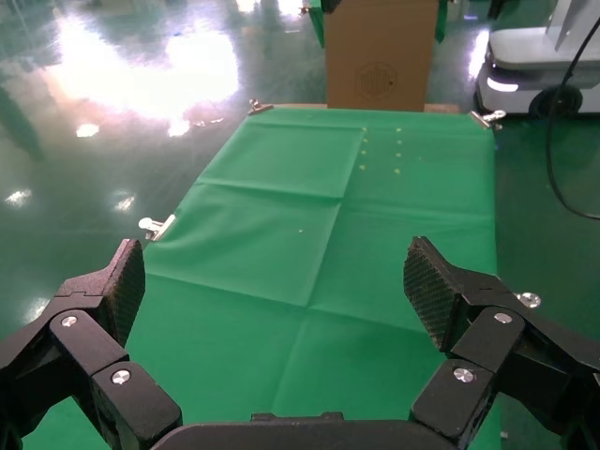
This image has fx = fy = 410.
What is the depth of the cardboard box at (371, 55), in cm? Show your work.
Real size ≈ 37.8 cm
Endpoints: (325, 55), (431, 55)
Size in the image = 431 − 325 = 106 px
Depth = focal length × real size ÷ size in the image = 410 × 37.8 ÷ 106 = 146.2 cm
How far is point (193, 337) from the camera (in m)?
0.601
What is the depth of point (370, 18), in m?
1.408
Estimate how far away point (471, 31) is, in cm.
279.5
